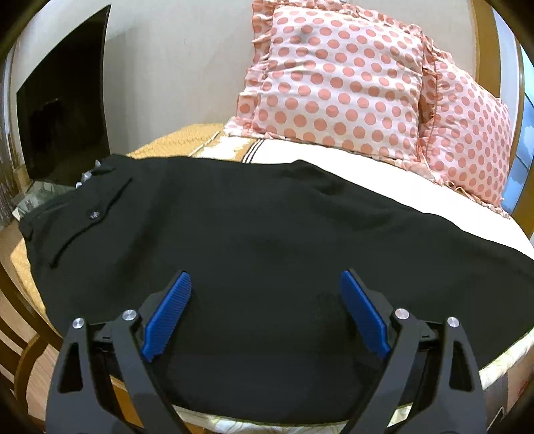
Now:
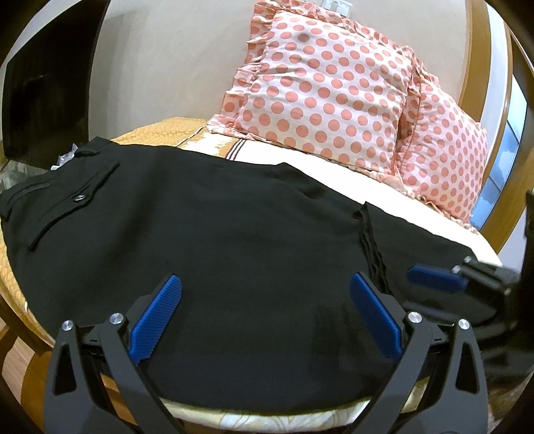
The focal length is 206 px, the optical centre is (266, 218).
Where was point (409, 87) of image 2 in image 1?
[423, 67]
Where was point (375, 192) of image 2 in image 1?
[399, 182]
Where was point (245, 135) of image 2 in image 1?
[263, 135]
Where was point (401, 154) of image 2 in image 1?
[425, 139]
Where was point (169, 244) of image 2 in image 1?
[177, 253]
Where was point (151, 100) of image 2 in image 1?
[167, 110]
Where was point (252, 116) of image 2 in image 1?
[268, 115]
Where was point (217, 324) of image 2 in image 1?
[218, 331]
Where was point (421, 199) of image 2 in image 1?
[450, 185]
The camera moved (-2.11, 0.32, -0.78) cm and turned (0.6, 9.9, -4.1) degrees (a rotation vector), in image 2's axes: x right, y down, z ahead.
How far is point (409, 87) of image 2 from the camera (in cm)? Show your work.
Same point in image 1: (423, 67)
Lens distortion: too large to triangulate
Estimated depth ≈ 39.5 cm
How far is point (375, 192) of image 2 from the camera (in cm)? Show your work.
Same point in image 1: (399, 182)
Lens distortion: too large to triangulate
Estimated depth ≈ 37.7 cm
